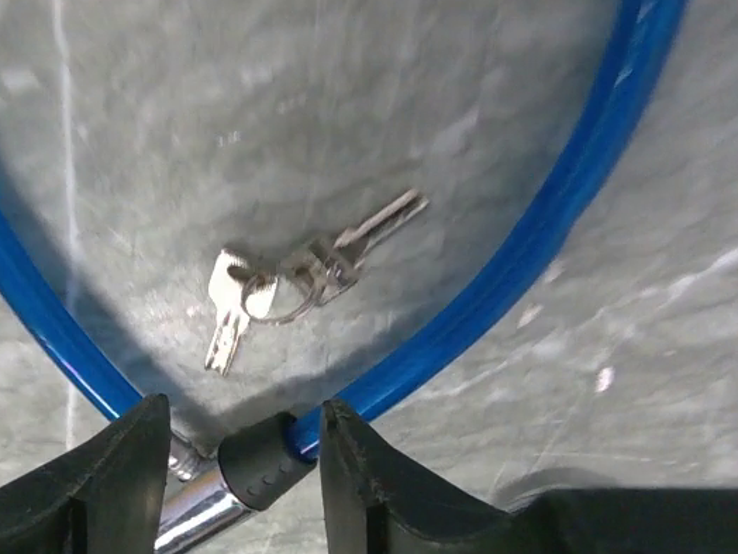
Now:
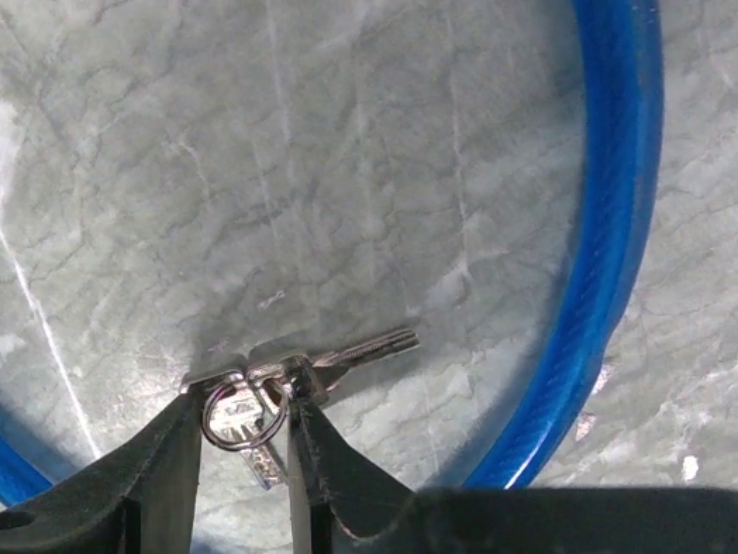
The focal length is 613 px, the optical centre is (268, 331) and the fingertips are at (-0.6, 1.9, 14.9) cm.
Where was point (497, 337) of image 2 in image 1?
[482, 199]
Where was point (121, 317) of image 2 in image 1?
[143, 83]
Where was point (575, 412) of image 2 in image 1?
[527, 297]
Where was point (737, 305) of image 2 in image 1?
[688, 225]
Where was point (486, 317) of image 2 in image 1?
[478, 176]
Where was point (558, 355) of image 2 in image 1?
[532, 230]
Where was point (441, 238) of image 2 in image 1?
[462, 84]
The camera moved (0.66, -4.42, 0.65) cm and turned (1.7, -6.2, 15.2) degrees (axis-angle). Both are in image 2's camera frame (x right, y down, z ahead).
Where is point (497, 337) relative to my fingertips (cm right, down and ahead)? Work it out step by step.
Match in image 1: (482, 199)
Lens distortion: small
Without the rotation = (482, 199) rotated by (-1.7, 6.2, -15.2) degrees = (515, 151)
Parallax in y = 151 − 337 = -186 px
Pixels from centre = 151 − 331 = -180 px
Depth = (focal length × move down − pixels from centre × move ahead) / parallax = (613 × (-4.42) − (-180) × 0.65) / (-186) = (-2709.46 − (-117)) / (-186) = -2592.46 / (-186) = 13.9 cm
Right of the camera = (x − centre x) × depth / focal length = (497 − 268) × 13.9 / 613 = 5.2 cm
Down from the camera = (y − centre y) × depth / focal length = (337 − 331) × 13.9 / 613 = 0.1 cm
From the fingertips = (right, down, depth) − fingertips = (5.2, 0.1, 13.9) − (-0.6, 1.9, 14.9) = (5.8, -1.8, -1.0) cm
Is that point where the fingertips would close? no
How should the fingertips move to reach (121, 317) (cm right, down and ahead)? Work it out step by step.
Match in image 1: (143, 83)
Lens distortion: small
Without the rotation = (143, 83) rotated by (-1.7, 6.2, -15.2) degrees = (155, 140)
Parallax in y = 140 − 317 = -177 px
Pixels from centre = 140 − 331 = -191 px
Depth = (focal length × move down − pixels from centre × move ahead) / parallax = (613 × (-4.42) − (-191) × 0.65) / (-177) = (-2709.46 − (-124.15)) / (-177) = -2585.31 / (-177) = 14.6 cm
Right of the camera = (x − centre x) × depth / focal length = (121 − 268) × 14.6 / 613 = -3.5 cm
Down from the camera = (y − centre y) × depth / focal length = (317 − 331) × 14.6 / 613 = -0.3 cm
From the fingertips = (right, down, depth) − fingertips = (-3.5, -0.3, 14.6) − (-0.6, 1.9, 14.9) = (-2.9, -2.2, -0.3) cm
Is that point where the fingertips would close? maybe
